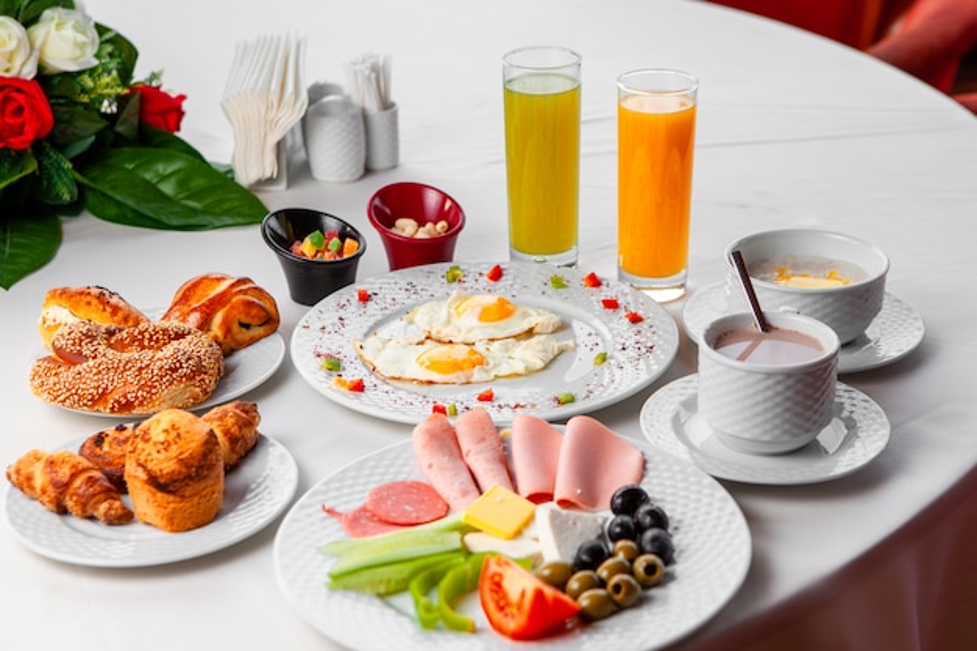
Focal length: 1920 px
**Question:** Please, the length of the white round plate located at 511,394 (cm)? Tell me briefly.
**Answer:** around 27 centimetres

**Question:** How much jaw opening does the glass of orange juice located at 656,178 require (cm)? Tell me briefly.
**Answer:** My estimate is 5 centimetres.

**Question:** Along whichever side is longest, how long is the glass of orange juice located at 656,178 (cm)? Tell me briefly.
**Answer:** Around 17 centimetres, longest side.

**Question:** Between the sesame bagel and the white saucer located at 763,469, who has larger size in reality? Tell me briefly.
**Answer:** Probably the white saucer.

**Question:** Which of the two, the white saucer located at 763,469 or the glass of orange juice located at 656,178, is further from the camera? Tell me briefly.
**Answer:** My answer is the glass of orange juice.

